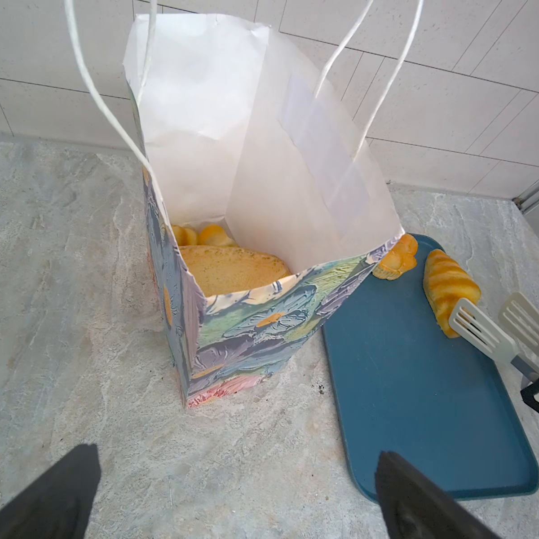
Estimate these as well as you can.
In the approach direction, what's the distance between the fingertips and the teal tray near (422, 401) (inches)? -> 9.5
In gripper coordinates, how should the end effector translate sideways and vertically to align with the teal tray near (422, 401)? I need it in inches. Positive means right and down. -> [10.2, 9.2]
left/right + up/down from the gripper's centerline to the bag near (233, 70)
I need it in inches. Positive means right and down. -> [0.0, -5.0]
